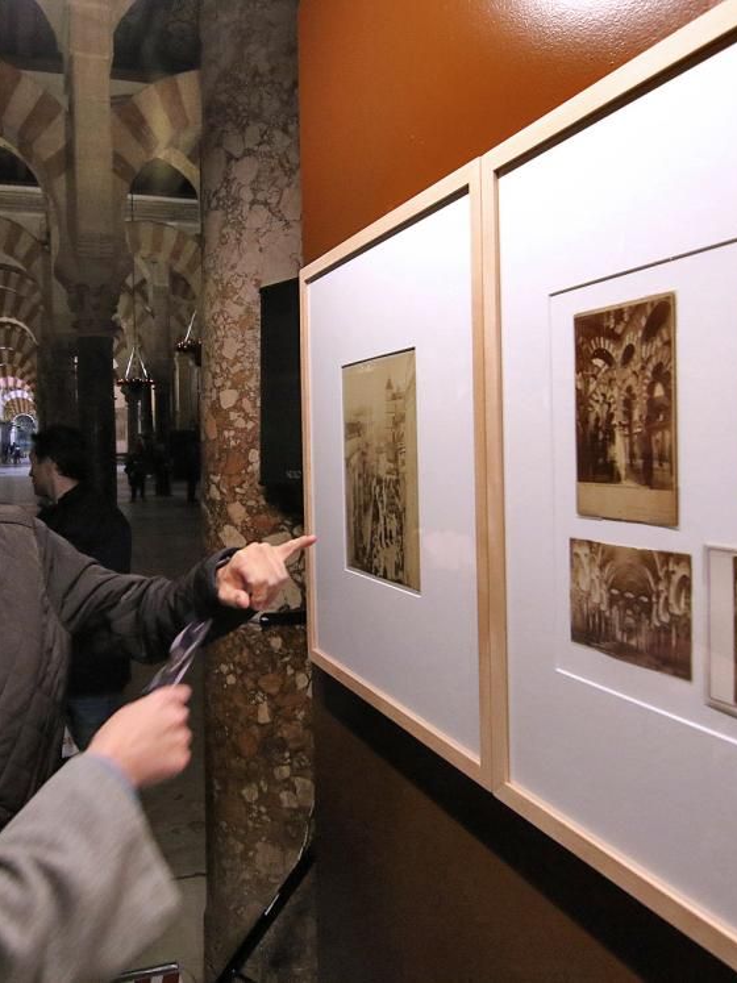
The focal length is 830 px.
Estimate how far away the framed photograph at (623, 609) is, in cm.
87.1
